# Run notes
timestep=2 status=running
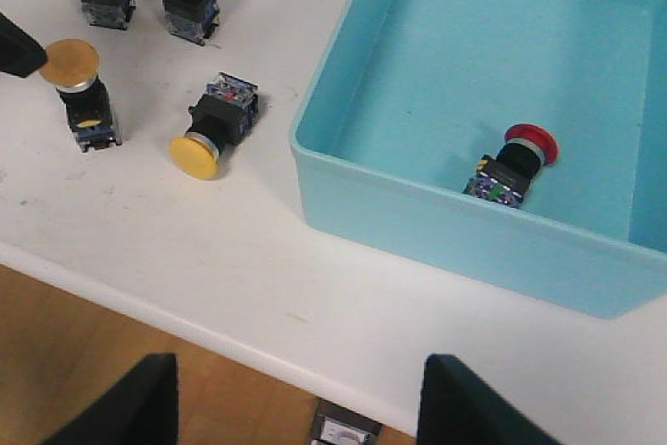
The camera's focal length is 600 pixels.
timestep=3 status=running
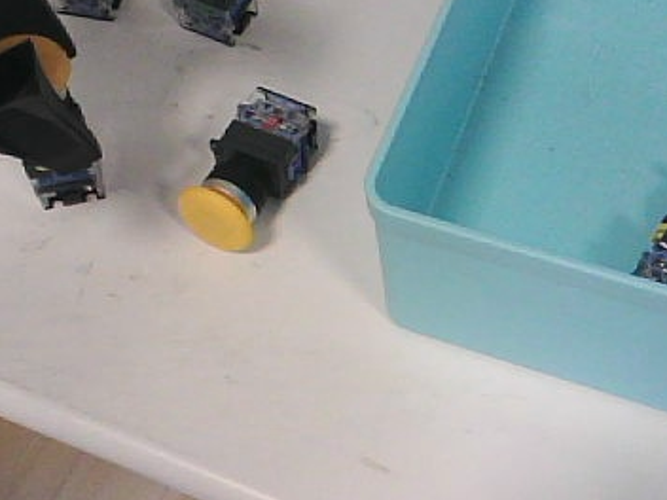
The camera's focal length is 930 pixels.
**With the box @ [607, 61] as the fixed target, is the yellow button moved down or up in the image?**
Up

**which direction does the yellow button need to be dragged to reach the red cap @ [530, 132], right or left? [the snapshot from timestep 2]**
Right

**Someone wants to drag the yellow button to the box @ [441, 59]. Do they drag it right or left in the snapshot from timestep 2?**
Right

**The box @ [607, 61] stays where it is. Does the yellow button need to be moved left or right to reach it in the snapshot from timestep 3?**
Right

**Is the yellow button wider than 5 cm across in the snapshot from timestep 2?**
No

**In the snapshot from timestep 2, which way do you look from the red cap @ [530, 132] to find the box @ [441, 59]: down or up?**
Up

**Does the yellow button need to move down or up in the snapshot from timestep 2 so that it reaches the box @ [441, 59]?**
Up

